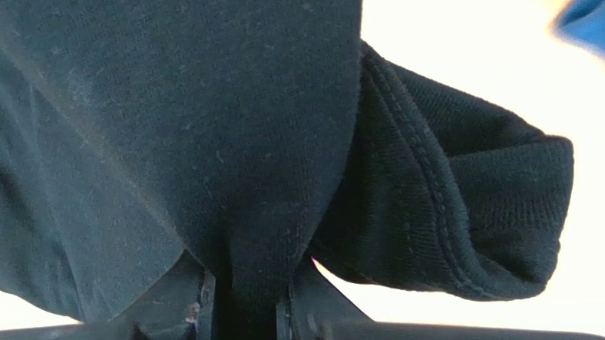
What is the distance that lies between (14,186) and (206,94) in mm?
180

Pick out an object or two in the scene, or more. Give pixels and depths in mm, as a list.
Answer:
- black t-shirt [148,77]: 85 mm

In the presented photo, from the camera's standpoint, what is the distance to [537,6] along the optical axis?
0.752 ft

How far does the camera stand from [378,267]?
11.5 centimetres

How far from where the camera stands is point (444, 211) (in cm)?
10.0

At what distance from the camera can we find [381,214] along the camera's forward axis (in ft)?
0.351

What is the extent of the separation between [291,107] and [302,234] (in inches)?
0.96

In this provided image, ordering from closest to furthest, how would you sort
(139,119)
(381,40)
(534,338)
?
1. (534,338)
2. (139,119)
3. (381,40)

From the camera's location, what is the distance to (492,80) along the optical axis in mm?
240

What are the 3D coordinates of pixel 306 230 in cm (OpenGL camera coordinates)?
(0.1, -1.2, -9.6)

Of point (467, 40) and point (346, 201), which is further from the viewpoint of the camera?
point (467, 40)

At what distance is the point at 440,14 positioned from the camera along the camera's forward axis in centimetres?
23.0

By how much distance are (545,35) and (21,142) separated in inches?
9.43

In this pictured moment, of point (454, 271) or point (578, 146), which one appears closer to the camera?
point (454, 271)

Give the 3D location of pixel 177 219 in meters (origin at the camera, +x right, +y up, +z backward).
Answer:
(-0.023, -0.009, -0.090)

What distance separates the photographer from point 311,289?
9.5 cm

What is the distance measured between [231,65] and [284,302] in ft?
0.142

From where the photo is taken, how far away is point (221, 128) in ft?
0.287
